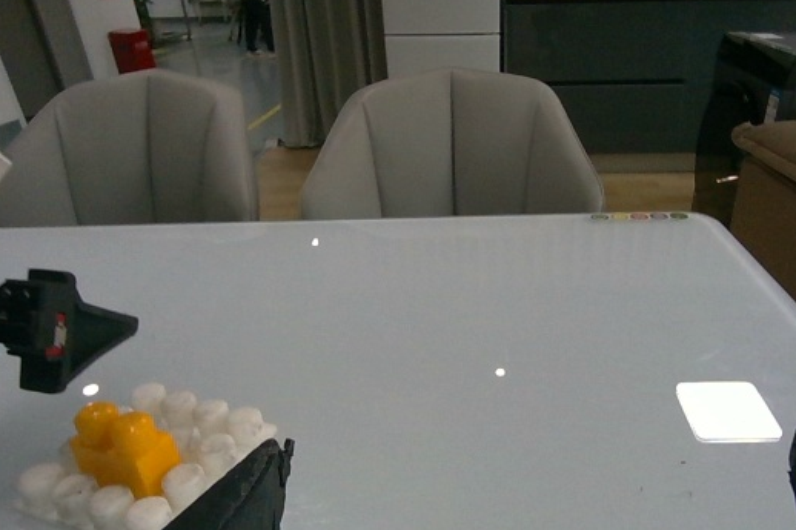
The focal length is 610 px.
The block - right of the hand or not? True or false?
False.
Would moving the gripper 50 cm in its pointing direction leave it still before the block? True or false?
False.
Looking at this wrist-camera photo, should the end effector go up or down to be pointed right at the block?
Down.
